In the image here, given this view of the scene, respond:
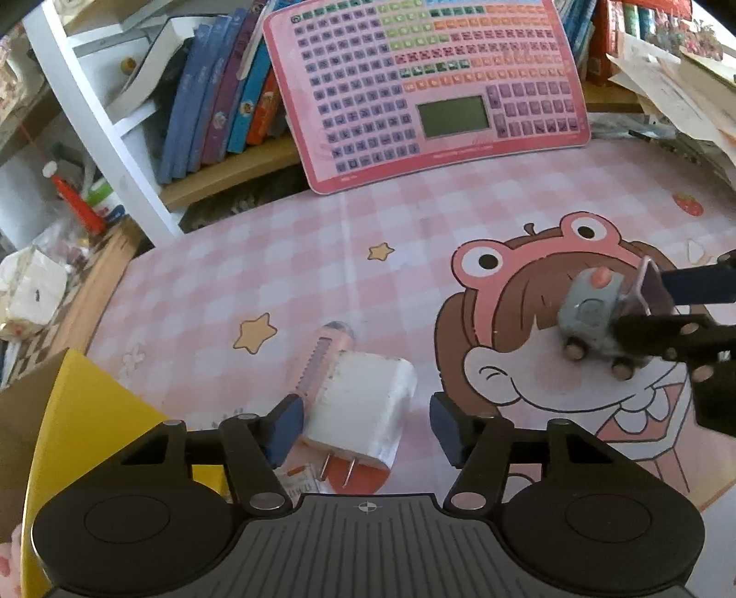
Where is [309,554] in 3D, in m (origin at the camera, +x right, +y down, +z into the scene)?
(-0.010, 0.039, 0.046)

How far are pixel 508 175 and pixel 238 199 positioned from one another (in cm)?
32.2

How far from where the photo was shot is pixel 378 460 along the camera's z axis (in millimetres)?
142

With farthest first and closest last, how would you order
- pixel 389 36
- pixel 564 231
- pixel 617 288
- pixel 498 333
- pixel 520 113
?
pixel 520 113
pixel 389 36
pixel 564 231
pixel 498 333
pixel 617 288

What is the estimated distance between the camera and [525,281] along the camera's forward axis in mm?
206

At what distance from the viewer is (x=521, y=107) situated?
28.0cm

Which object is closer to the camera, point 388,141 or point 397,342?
point 397,342

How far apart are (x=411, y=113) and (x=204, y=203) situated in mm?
299

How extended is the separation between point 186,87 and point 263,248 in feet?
0.85

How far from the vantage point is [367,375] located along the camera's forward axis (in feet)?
0.54

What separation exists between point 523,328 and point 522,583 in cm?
16.7

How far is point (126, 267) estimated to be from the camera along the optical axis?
38.5cm

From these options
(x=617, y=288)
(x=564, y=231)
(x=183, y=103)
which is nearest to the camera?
(x=617, y=288)

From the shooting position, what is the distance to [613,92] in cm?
28.9

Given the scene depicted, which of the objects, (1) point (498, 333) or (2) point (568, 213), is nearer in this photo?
(1) point (498, 333)

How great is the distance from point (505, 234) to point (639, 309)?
13.8cm

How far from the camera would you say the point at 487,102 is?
0.28 meters

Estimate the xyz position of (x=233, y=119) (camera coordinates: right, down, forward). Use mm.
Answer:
(-170, -248, 355)

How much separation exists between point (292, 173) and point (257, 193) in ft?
0.17

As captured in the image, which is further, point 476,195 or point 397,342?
point 476,195

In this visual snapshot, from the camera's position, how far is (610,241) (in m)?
0.21

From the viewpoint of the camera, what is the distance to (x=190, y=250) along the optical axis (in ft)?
1.14

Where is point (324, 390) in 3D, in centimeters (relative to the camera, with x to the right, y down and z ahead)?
(-2.2, 3.6, 16.5)
